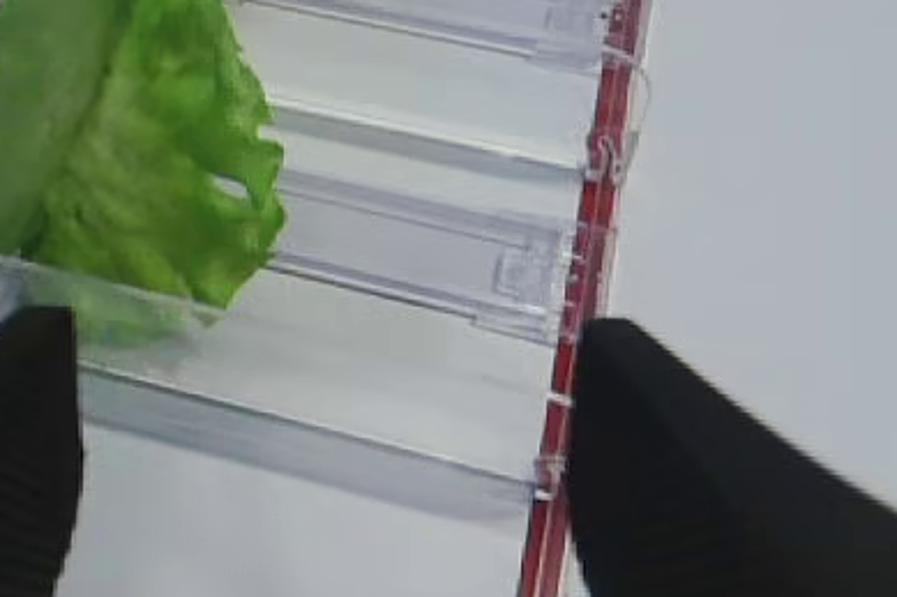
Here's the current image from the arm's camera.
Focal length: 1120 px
### Which way is the red strip from the fingertips, left or right, and how far? [mm] Positive means right.
+56

### What is the distance between the camera and the red strip? [mm]
297

### Report the red strip's offset above or below the gripper's aim line in the gripper frame. [mm] Positive means up.
-141

